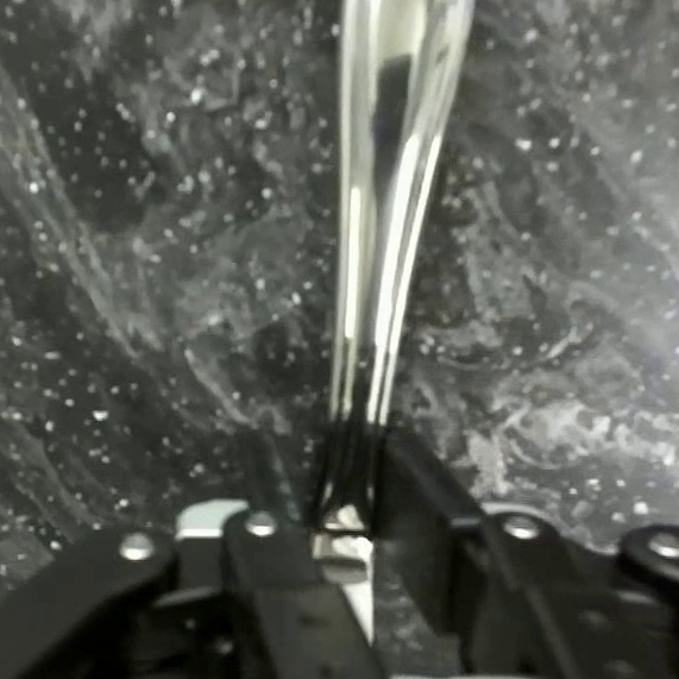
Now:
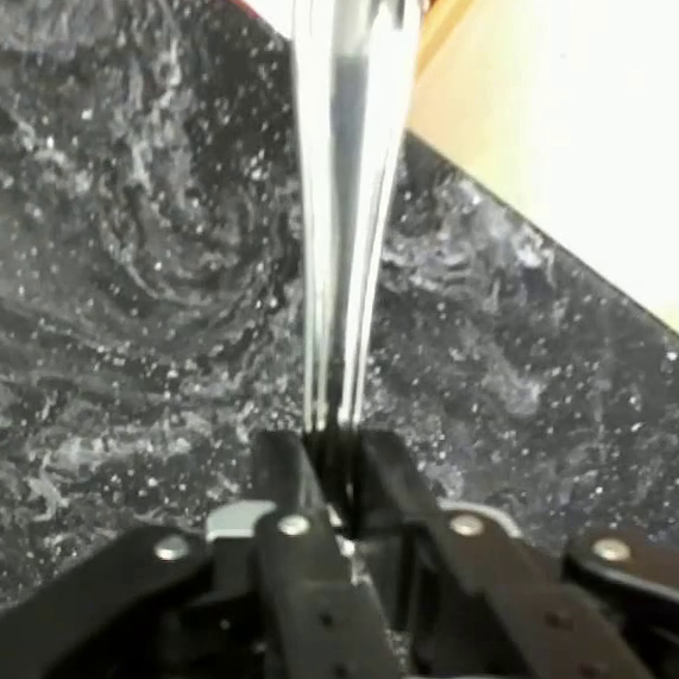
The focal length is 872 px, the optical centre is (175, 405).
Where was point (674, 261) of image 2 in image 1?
out of view
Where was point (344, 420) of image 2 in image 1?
moved
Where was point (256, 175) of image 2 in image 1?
out of view
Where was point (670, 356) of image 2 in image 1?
out of view
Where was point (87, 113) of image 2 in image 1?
out of view
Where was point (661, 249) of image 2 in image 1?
out of view
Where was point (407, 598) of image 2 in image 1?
on the gripper
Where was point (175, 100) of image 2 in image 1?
out of view
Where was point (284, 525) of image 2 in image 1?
on the gripper
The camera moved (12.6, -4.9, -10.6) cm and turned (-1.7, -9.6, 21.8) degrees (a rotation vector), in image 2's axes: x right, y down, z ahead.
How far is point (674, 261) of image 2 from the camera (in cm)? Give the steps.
Match in image 1: out of view, so can't triangulate
Depth by eye ≈ 23.5 cm
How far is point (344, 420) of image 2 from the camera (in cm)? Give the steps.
Match in image 1: it moved, so can't triangulate
Depth by eye ≈ 16.5 cm
